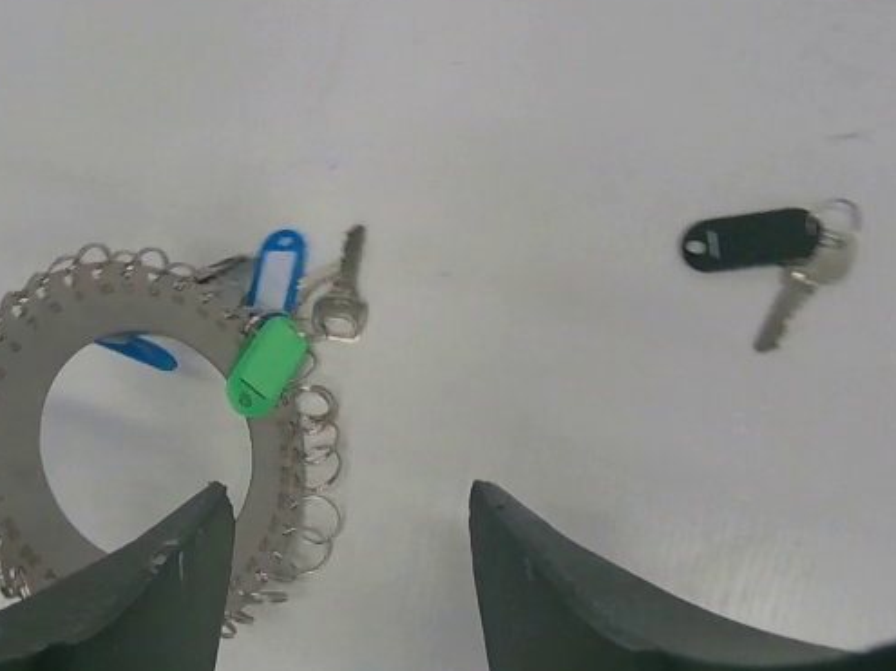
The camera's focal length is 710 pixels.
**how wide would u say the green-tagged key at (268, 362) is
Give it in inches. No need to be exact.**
About 1 in

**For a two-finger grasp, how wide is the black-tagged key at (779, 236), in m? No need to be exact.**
About 0.02 m

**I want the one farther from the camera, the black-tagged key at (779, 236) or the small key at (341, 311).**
The small key

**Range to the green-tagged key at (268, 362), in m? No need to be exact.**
About 0.28 m

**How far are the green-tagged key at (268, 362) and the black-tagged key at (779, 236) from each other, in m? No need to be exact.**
About 0.20 m

